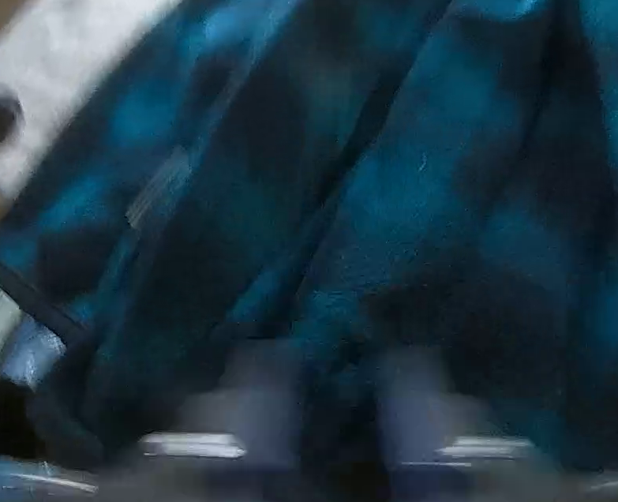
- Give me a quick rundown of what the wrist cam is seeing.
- Dark cloth with a mottled pattern and loose folds fills most of the view. Two blurred greyish shapes, likely the gripper fingers, show at the bottom edge. There's a pale surface in the upper left corner.
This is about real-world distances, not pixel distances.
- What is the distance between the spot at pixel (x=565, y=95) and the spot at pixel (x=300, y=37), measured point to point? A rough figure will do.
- 10 centimetres
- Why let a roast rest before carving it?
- Resting lets the juices settle so less runs out when you cut it.
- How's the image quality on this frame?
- It's dim and blurry, with little fine detail visible.
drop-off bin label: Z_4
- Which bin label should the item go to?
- Z_4
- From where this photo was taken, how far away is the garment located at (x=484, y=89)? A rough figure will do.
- 16 centimetres
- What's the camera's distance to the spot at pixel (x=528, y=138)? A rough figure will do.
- 16 centimetres
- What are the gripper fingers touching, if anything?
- Looks like fabric, but blur makes contact unclear
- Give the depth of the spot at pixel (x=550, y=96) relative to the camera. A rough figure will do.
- 16 centimetres
